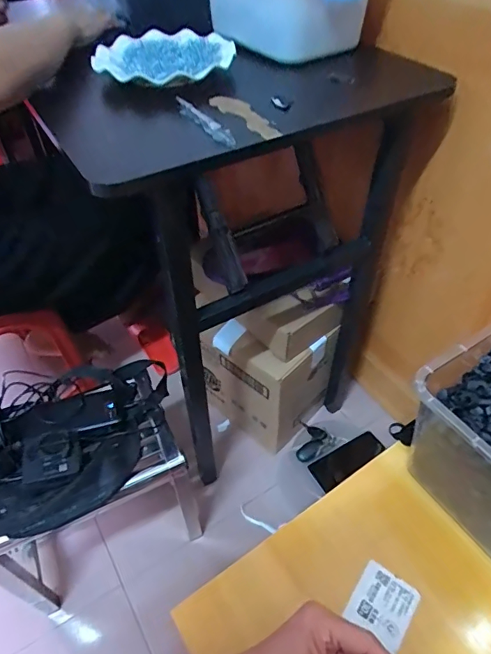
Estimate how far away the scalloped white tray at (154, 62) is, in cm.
61.6
